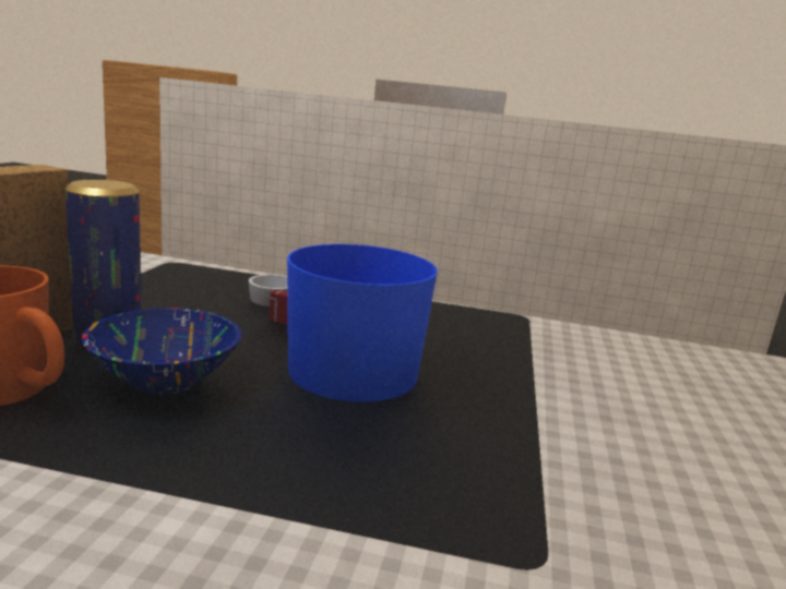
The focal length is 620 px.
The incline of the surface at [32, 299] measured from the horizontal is 88°.
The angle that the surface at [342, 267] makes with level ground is 87°.
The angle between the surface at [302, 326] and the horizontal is 87°.
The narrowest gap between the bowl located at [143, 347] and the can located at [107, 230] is 11 mm.
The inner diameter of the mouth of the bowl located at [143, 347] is 103 mm.
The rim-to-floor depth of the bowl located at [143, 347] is 33 mm.
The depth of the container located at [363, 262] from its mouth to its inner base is 89 mm.
